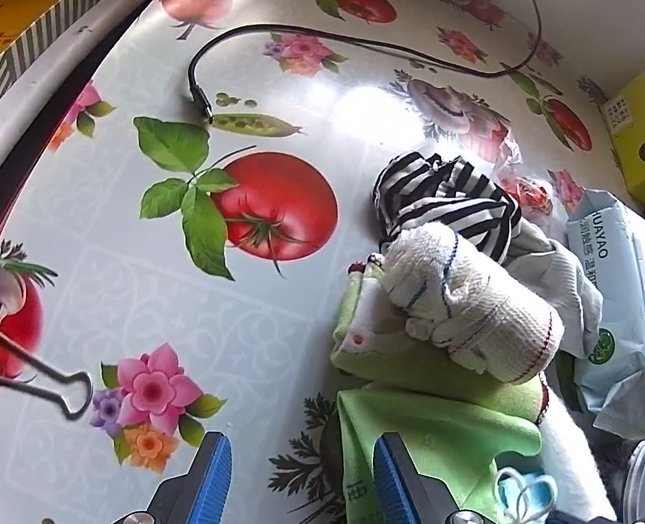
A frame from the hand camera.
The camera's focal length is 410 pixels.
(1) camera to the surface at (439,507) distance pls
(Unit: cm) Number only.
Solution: 7.7
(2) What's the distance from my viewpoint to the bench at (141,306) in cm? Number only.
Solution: 18.0
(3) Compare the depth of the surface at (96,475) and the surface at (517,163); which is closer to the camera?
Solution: surface at (96,475)
